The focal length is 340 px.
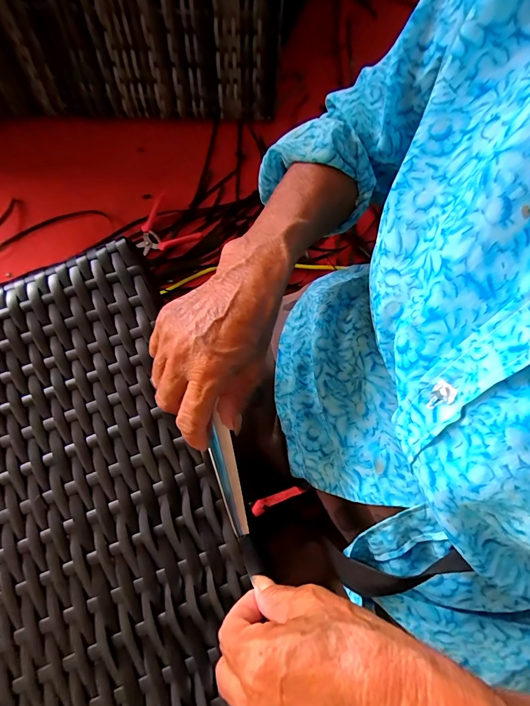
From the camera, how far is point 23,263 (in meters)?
0.733

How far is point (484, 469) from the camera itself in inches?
6.22

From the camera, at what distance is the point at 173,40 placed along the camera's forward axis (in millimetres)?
643

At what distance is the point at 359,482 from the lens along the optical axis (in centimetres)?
23.8

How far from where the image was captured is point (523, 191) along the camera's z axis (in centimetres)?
14.8

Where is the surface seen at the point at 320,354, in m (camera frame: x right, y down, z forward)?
(0.046, 0.001, 0.283)

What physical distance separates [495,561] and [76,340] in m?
0.319

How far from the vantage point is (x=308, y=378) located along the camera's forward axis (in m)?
0.310

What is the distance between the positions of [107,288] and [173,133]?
723 mm

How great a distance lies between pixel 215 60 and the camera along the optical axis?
706 mm

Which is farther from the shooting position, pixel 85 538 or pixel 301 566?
pixel 301 566

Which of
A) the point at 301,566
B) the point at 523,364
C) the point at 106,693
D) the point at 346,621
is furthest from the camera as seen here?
the point at 301,566

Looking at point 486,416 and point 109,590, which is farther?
point 109,590

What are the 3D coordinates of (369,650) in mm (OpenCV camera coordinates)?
(47, 135, 156)

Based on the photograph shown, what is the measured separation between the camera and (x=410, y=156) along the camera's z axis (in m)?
0.206

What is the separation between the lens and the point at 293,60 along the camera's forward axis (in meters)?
0.835

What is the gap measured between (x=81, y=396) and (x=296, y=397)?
6.89 inches

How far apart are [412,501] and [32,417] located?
285mm

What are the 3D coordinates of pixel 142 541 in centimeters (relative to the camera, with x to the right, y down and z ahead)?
(-9.0, 13.9, 25.3)

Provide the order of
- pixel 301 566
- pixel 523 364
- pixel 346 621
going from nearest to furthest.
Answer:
pixel 523 364 → pixel 346 621 → pixel 301 566

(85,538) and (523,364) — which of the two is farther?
(85,538)

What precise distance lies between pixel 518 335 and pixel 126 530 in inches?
10.83

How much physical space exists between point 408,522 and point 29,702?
0.934 ft
